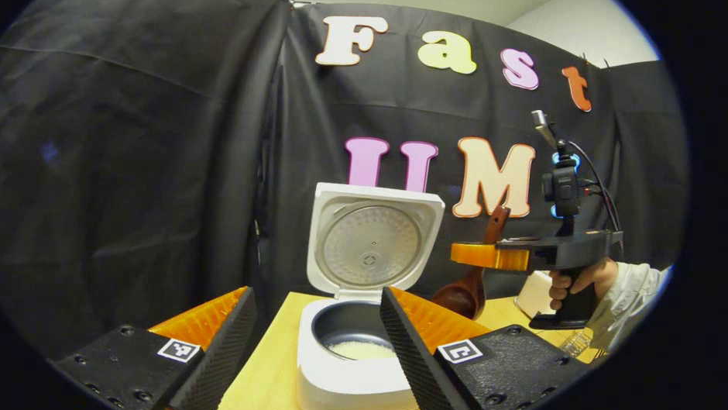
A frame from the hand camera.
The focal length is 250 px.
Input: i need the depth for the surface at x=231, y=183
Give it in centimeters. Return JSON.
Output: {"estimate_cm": 63.3}
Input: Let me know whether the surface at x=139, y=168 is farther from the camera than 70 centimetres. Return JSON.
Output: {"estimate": false}
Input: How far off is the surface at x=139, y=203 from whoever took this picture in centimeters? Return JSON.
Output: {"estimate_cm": 31.7}
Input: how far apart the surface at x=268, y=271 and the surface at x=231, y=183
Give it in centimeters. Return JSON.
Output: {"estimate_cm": 39.5}
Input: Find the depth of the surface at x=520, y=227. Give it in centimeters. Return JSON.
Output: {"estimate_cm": 79.2}
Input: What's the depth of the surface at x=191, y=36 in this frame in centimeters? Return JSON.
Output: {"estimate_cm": 31.0}
